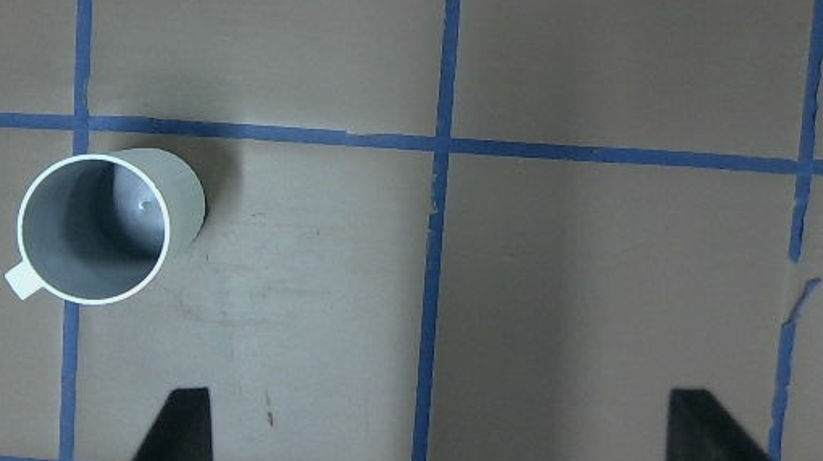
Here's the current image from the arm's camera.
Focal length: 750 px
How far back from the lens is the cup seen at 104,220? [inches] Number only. 19.8
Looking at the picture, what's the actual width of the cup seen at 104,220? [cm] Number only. 10.5
